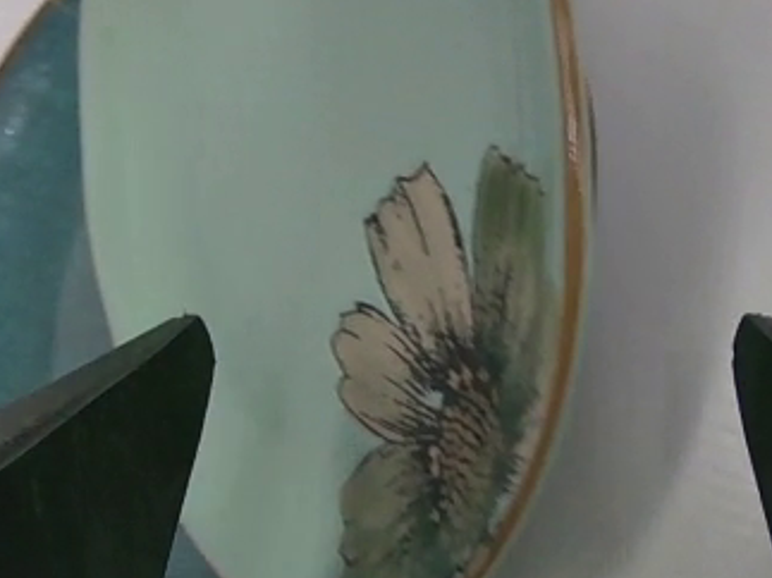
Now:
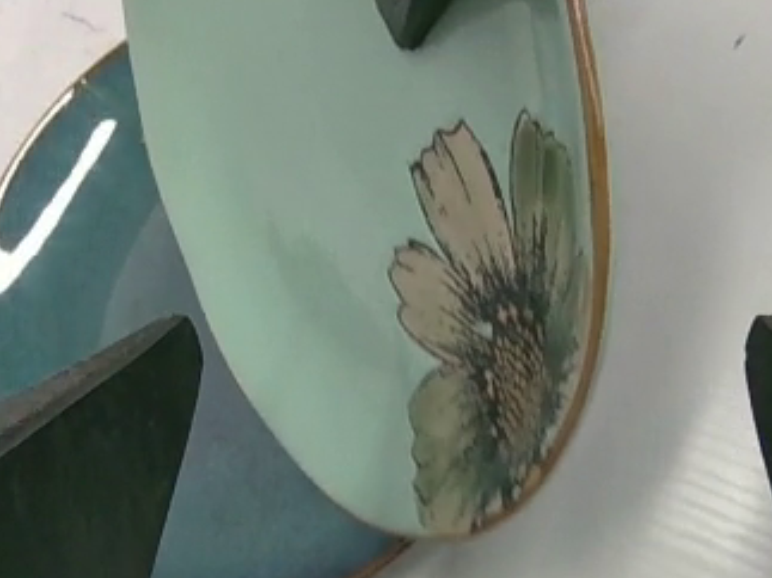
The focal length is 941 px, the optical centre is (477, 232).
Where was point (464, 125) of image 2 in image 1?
moved
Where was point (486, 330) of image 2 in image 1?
moved
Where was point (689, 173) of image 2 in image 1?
[770, 73]
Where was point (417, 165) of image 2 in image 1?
moved
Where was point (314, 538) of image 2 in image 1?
hidden
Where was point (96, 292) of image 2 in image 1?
[66, 272]
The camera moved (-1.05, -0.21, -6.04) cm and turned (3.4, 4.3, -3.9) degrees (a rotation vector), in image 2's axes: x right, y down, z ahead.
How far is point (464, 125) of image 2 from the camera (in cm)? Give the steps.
Match in image 1: it moved, so can't triangulate
Depth ≈ 18.6 cm
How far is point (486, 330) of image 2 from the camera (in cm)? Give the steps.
Match in image 1: it moved, so can't triangulate
Depth ≈ 19.3 cm
